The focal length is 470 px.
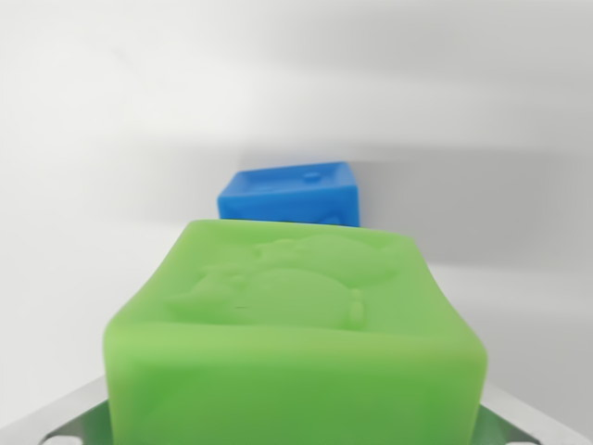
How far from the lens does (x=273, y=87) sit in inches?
8.48

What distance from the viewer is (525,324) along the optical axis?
0.812 feet

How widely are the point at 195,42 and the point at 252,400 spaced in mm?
180

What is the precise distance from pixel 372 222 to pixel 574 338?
0.126 meters

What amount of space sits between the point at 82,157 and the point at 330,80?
0.403ft

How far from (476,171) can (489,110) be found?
2.9 cm

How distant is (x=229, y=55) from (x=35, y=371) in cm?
19.8

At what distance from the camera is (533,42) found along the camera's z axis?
208 mm

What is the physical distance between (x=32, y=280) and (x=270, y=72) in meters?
0.160

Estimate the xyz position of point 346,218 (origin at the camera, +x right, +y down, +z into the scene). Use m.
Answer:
(0.017, -0.002, 0.182)

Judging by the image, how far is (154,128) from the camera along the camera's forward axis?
0.725 feet

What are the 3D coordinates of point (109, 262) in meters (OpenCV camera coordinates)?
(-0.099, 0.020, 0.240)

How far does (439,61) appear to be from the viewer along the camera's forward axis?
21.1cm

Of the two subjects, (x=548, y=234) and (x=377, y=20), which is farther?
(x=548, y=234)

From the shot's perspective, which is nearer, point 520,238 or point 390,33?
point 390,33

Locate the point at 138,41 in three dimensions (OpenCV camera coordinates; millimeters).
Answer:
(-73, -81, 210)

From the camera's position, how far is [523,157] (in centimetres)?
22.3

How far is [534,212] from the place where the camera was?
0.231m

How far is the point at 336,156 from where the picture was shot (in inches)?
8.82

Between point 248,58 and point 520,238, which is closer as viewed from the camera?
point 248,58

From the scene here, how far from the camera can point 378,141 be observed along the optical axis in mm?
222
